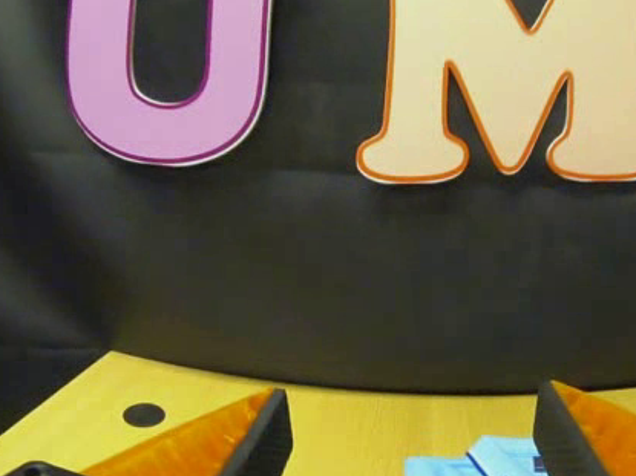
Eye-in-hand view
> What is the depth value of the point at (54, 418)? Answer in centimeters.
Roughly 51 cm from the viewpoint.
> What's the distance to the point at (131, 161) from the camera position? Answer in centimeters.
The depth is 54 cm.
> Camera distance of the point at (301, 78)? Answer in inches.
Estimated at 19 in.
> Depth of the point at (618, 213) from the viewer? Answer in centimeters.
Its depth is about 46 cm.
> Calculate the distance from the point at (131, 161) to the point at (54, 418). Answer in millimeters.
~373 mm
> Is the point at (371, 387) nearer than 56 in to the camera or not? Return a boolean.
True
